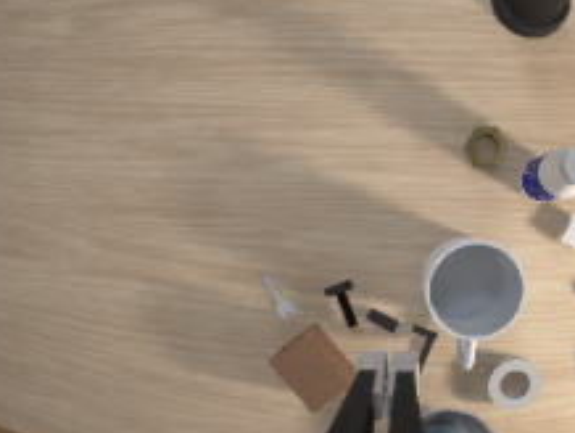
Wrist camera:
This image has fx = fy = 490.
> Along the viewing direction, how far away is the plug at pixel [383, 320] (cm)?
47.5 centimeters
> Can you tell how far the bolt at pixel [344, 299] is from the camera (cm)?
47.6 centimeters
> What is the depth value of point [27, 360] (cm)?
58.9 centimeters
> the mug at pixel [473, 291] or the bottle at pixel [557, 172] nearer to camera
The bottle
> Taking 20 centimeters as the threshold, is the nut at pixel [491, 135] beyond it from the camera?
Yes
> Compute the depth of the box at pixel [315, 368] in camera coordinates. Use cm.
44.7 centimeters
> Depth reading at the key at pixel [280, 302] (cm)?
50.5 centimeters
